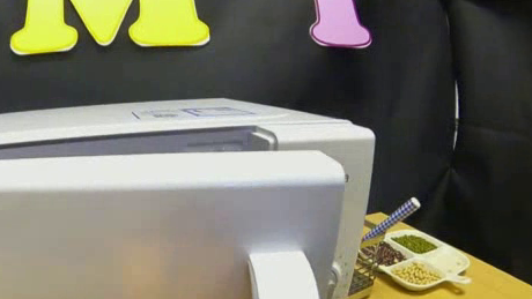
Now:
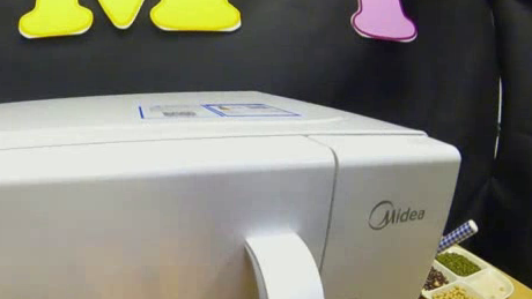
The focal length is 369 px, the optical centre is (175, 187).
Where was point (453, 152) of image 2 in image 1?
[371, 136]
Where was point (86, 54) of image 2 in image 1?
[71, 68]
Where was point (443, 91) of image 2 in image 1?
[400, 91]
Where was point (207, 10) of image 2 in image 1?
[179, 27]
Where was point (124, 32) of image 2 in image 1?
[105, 48]
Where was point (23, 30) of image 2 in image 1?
[15, 47]
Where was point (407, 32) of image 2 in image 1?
[362, 39]
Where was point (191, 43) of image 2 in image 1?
[165, 56]
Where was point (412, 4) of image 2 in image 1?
[367, 12]
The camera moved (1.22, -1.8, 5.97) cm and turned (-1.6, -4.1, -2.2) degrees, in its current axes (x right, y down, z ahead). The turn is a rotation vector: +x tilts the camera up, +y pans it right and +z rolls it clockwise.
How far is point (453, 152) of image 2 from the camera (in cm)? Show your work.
Same point in image 1: (371, 136)
Lens distortion: too large to triangulate
Depth by eye ≈ 12.1 cm
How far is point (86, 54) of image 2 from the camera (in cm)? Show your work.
Same point in image 1: (71, 68)
Lens distortion: too large to triangulate
Depth by eye ≈ 50.1 cm
